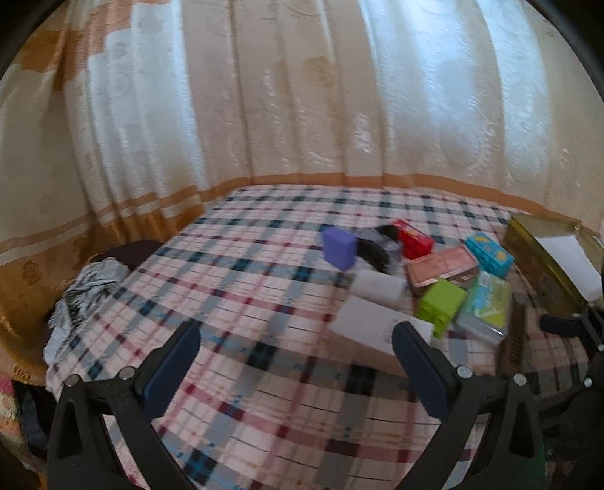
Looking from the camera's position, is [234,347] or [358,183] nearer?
[234,347]

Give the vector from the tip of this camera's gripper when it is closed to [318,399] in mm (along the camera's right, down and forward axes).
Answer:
(17, 66, 12)

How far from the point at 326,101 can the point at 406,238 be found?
329mm

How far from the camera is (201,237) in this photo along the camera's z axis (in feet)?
1.208

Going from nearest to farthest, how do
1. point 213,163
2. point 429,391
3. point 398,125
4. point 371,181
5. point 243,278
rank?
1. point 429,391
2. point 243,278
3. point 398,125
4. point 371,181
5. point 213,163

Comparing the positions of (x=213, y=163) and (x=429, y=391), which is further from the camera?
(x=213, y=163)

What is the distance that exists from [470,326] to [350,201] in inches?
12.33

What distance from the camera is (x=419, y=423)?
0.111 meters

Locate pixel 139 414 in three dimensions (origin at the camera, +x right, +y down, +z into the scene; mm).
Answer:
(-45, 45, 44)

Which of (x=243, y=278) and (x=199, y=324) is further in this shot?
(x=243, y=278)

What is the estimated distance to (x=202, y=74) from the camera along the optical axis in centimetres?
36.6

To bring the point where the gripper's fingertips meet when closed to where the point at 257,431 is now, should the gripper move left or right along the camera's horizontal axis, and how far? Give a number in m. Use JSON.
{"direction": "left", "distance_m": 0.026}

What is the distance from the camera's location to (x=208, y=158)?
0.506 metres

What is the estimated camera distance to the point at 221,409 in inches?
5.46

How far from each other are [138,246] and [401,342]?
910 millimetres

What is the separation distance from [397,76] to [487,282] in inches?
14.59

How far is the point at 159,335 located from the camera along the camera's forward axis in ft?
0.666

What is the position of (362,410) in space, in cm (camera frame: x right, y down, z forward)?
(4.7, 10.5, 12.9)

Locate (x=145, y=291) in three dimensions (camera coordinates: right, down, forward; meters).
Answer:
(-0.202, 0.045, 0.264)

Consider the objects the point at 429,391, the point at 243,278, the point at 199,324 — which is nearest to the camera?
the point at 429,391

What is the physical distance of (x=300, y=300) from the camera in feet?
0.745

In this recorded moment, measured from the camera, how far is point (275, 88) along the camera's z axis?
0.385m

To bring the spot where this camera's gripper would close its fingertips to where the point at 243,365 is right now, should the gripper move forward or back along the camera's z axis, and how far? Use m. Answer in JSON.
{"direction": "forward", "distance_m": 0.042}

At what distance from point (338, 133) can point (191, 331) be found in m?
0.455

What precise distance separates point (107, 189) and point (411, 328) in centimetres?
105.9

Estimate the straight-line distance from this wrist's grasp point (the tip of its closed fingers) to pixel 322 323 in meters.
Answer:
0.079

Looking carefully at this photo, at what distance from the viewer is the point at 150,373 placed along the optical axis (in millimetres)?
62
